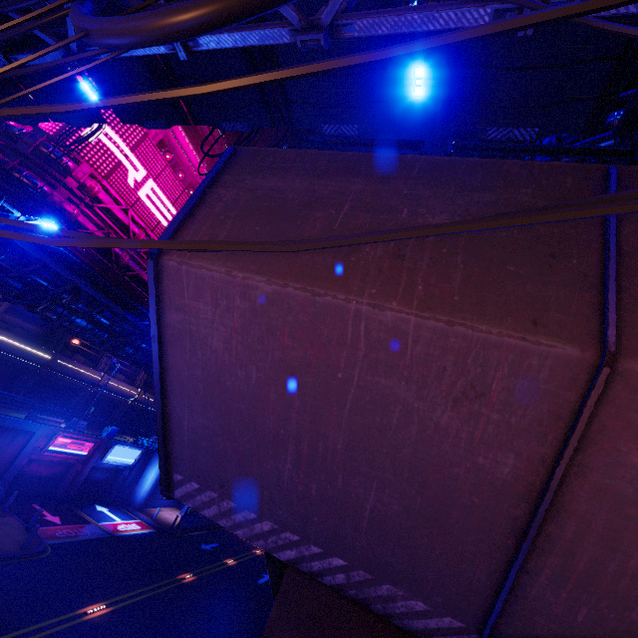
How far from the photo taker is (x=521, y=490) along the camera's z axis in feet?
11.7

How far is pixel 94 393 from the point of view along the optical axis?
30484 mm

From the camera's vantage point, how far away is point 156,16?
2.31 m

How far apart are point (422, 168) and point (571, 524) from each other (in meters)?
4.74

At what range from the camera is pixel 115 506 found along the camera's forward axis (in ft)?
89.2

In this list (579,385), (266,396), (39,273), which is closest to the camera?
(579,385)

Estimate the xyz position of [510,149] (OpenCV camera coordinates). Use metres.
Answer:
(3.18, -2.82, 5.29)

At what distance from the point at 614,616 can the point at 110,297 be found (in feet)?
63.5

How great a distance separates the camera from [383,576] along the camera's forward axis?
470 cm

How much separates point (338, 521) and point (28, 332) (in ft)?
98.4

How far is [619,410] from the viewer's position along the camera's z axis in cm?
299

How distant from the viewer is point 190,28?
232 cm

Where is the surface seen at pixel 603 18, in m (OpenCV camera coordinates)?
(5.91, -6.24, 6.62)

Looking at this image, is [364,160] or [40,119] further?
[40,119]

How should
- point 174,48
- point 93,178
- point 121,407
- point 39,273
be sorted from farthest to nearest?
point 121,407 → point 93,178 → point 39,273 → point 174,48

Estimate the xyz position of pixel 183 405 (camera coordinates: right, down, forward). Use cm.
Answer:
(-236, 151, 558)

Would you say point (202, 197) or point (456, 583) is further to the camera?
point (202, 197)

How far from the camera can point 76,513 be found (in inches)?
902

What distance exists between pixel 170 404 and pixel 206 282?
2530 millimetres

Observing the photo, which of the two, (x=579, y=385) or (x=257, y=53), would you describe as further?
(x=257, y=53)

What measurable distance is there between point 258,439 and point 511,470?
3.44 meters

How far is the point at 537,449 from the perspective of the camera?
3.38 m

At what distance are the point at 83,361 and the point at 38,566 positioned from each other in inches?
679
